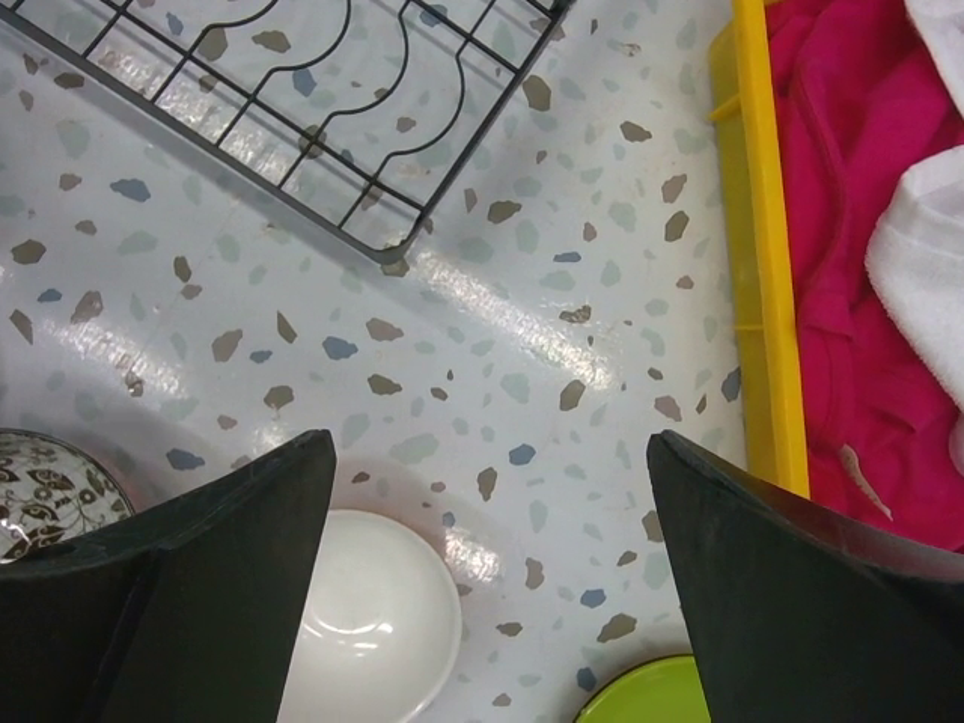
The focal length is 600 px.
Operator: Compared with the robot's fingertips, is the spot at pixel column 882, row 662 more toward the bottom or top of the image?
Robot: bottom
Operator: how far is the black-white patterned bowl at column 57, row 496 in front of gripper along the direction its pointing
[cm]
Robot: 6.1
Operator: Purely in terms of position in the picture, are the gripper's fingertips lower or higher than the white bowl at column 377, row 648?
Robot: higher
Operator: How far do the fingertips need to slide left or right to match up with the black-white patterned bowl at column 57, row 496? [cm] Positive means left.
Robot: 22.4
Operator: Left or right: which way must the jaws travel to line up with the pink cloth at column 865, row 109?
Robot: right
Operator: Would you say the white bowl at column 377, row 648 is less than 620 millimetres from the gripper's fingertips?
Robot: yes
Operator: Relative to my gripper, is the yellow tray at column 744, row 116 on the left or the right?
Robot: right
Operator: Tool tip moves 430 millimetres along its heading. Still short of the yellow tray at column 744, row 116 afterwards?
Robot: no
